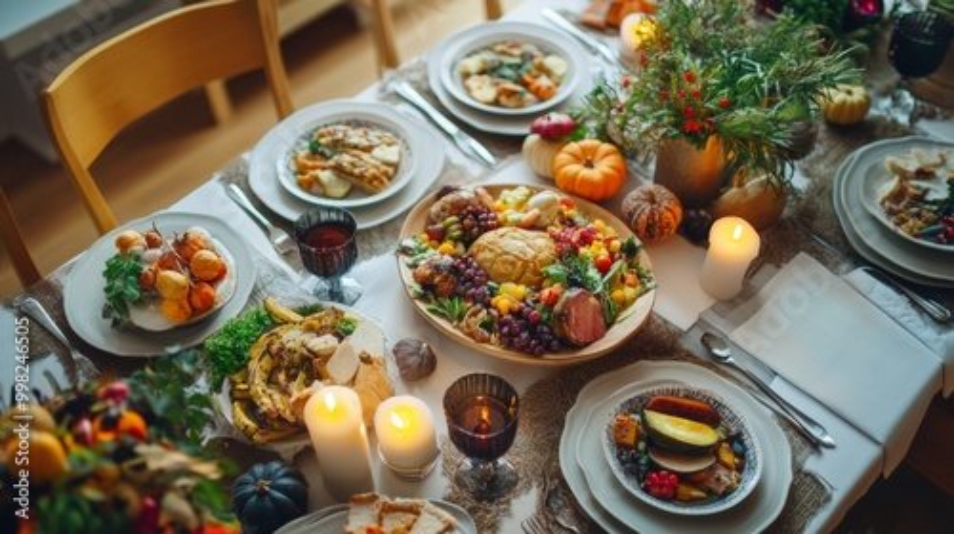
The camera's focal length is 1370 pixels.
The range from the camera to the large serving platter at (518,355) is 1.726 meters.
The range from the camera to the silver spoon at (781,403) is 1.726 meters.
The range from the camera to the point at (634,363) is 1.766 meters.
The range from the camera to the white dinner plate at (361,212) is 1.961 meters.
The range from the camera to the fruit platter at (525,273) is 1.792 meters.
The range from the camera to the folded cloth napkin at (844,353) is 1.784 meters.
